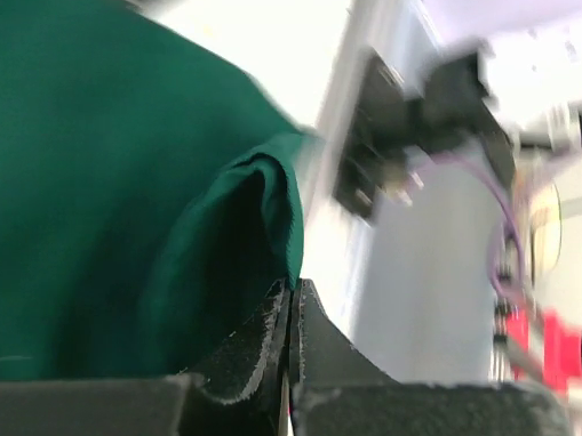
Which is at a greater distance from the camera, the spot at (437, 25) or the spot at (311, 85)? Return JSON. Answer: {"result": "spot at (437, 25)"}
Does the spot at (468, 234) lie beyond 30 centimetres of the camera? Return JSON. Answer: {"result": true}
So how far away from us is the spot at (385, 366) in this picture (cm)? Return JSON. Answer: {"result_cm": 48.0}
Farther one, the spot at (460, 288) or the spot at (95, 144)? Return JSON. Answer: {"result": "spot at (460, 288)"}
